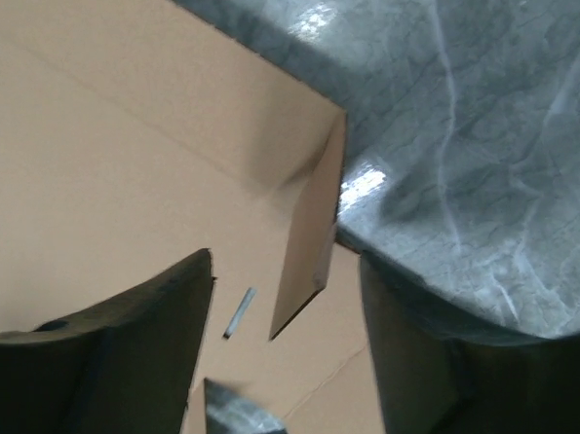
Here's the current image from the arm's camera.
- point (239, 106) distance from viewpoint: 15.4cm.
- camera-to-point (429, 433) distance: 7.5cm.
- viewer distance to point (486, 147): 12.8cm.
